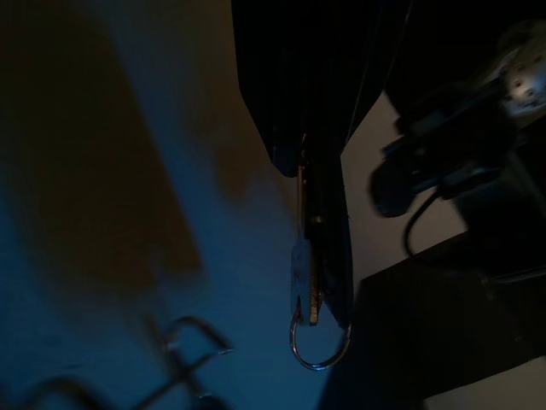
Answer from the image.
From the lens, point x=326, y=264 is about 7.5 cm away.
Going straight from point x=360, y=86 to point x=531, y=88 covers 25.9 cm.
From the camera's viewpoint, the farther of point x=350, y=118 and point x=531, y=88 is point x=531, y=88.
